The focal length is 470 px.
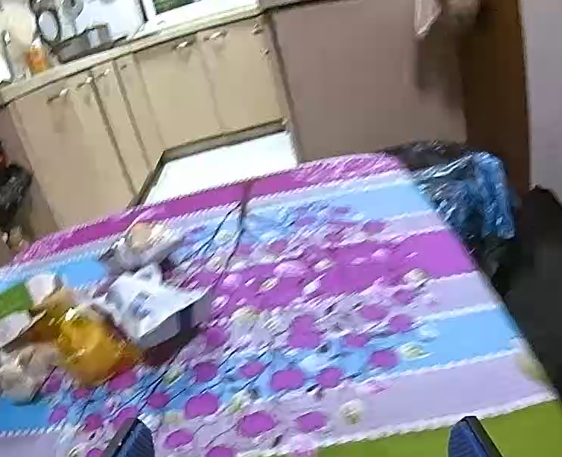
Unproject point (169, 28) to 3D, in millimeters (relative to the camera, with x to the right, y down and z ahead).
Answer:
(-680, -1237, 2630)

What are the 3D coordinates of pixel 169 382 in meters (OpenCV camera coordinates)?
(-0.084, 0.111, 0.326)

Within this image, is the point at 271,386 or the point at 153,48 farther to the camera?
the point at 153,48

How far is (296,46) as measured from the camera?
1222 millimetres

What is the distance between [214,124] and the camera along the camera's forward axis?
2813mm

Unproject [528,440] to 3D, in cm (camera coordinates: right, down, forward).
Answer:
(13.6, 11.2, 21.0)

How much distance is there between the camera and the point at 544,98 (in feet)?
3.324

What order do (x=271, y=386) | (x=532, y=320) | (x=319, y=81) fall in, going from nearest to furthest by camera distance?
(x=271, y=386)
(x=532, y=320)
(x=319, y=81)

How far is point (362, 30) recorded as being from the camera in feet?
3.932

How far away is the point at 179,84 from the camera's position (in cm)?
268.4

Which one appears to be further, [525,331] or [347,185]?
[525,331]

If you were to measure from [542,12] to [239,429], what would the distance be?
3.675ft

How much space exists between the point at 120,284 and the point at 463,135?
1.236 meters

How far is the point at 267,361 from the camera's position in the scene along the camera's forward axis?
0.322m

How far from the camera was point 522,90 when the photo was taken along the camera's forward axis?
3.307 ft

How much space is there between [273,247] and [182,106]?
248.0 centimetres

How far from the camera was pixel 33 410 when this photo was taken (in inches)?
12.98

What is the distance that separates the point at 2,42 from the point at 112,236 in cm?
207.2

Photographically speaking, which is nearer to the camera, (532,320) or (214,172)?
(532,320)

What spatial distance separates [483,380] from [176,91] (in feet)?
8.923

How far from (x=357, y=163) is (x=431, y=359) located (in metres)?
0.370

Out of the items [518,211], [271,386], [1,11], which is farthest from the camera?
[1,11]

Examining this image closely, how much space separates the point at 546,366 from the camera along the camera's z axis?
73.0cm
